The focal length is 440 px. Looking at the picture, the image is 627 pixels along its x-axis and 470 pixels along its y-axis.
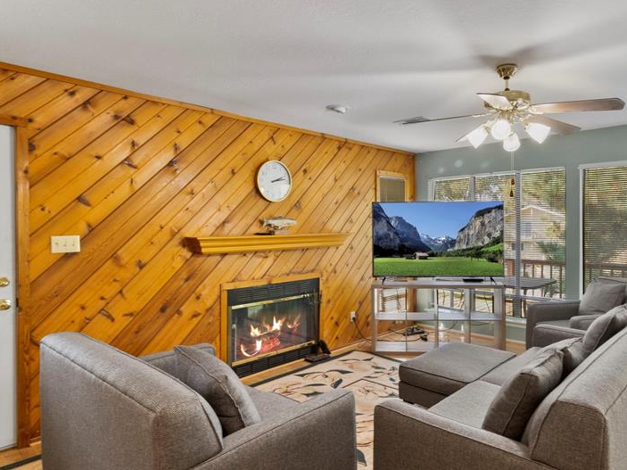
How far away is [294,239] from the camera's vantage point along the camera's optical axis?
4303mm

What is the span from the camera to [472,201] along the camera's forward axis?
4.95 meters

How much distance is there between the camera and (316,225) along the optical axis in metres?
4.78

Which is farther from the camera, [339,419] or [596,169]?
[596,169]

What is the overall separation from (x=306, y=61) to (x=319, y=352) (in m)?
3.01

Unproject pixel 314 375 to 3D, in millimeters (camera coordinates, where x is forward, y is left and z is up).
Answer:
(4086, -23, -1315)

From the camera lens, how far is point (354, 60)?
8.88 feet

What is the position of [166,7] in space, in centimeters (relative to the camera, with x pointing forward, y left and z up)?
(216, 67, 105)

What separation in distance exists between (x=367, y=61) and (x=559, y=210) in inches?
127

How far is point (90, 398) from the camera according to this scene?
181 cm

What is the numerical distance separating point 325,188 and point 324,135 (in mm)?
578

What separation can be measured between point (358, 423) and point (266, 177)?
7.73 ft

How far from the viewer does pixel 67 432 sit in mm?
2058

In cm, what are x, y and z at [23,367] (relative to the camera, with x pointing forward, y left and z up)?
(300, 182, -85)

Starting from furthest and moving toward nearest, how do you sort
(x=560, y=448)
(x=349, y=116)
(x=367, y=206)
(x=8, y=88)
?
(x=367, y=206) → (x=349, y=116) → (x=8, y=88) → (x=560, y=448)

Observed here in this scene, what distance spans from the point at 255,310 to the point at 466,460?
2.87 meters

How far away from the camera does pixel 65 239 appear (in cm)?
315

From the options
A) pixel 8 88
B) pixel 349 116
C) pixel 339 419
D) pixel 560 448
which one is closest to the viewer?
pixel 560 448

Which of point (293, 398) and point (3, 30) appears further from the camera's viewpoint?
point (293, 398)

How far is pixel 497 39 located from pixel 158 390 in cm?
235

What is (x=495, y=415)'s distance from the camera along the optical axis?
1585mm

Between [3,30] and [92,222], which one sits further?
[92,222]

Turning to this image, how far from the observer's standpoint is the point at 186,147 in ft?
12.4
